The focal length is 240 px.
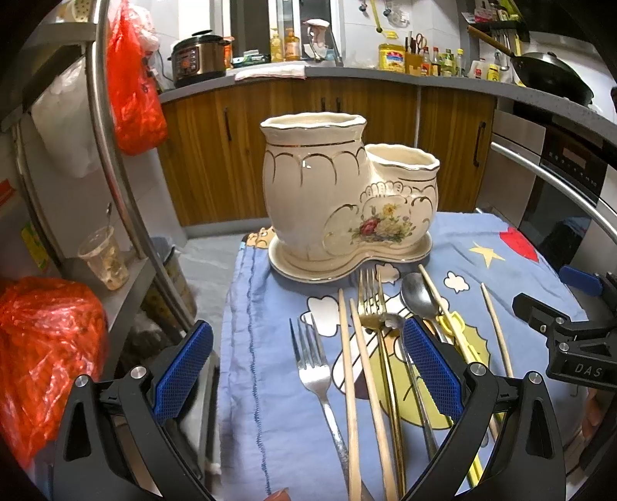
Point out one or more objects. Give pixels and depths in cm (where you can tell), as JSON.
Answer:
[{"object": "plastic cup", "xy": [103, 258]}, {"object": "spoon", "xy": [418, 296], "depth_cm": 20.7}, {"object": "silver fork", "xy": [316, 370], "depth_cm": 16.6}, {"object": "cream two-cup ceramic utensil holder", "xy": [347, 200], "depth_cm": 17.2}, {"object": "gold fork", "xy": [372, 301], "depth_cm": 21.6}, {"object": "blue cloth", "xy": [262, 347], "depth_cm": 17.9}]

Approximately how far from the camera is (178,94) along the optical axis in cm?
70.5

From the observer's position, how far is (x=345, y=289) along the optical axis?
0.229 meters

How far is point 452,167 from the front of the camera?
0.711 metres

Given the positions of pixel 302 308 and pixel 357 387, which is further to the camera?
pixel 302 308

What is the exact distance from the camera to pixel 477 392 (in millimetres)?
51

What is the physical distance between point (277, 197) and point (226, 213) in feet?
3.390

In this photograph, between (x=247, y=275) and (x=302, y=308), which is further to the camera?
(x=247, y=275)

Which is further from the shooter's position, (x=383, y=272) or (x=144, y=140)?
(x=144, y=140)

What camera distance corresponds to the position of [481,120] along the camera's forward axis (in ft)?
1.607

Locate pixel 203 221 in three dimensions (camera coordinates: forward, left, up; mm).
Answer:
(1132, 542, 175)

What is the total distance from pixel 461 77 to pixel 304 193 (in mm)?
772

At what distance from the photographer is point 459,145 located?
2.079ft

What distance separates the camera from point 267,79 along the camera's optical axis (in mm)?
729

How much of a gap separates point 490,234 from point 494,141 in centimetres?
41.8

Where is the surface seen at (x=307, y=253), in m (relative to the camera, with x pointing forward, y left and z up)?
(0.208, 0.002, 0.002)

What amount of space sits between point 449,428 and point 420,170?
0.670 ft

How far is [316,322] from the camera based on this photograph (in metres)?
0.202
